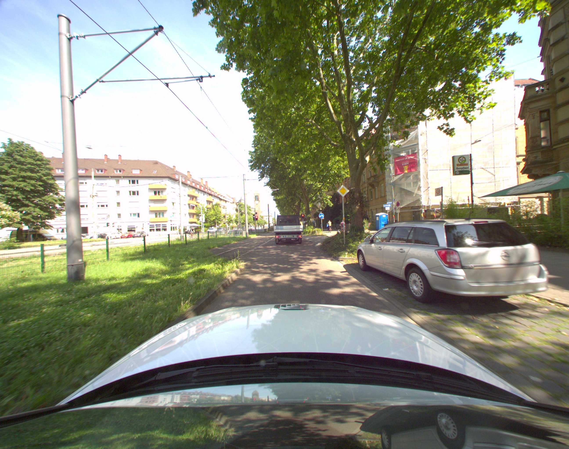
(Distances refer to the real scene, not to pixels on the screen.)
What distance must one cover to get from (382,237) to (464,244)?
219 centimetres

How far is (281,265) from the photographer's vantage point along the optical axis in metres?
7.86

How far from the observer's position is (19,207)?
1282 inches

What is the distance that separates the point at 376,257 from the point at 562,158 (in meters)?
14.8

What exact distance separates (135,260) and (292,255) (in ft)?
24.1

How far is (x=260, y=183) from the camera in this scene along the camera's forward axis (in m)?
25.7

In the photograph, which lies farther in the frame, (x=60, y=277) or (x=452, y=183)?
(x=452, y=183)

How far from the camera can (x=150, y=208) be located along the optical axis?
54.7 metres

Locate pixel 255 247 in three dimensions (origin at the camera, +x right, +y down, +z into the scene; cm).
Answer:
(-224, 163, 1445)

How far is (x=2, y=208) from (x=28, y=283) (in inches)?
1307

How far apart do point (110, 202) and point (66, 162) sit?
201 feet

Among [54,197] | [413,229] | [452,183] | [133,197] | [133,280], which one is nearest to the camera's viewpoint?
[413,229]

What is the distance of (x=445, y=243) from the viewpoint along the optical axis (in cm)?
344

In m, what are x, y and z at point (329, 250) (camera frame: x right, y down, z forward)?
(1.94, 1.28, 10.03)

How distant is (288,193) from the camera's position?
35737 mm

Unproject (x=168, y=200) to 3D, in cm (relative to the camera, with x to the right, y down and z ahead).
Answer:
(-3193, -592, 5683)

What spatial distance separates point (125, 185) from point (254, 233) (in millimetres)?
42878

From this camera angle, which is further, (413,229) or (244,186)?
(244,186)

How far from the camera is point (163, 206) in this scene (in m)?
55.4

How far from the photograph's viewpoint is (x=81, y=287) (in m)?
5.18

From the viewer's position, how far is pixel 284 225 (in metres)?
17.6

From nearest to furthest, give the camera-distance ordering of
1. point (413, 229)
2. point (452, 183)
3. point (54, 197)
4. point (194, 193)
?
point (413, 229)
point (452, 183)
point (54, 197)
point (194, 193)

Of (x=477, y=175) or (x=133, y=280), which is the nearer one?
(x=133, y=280)
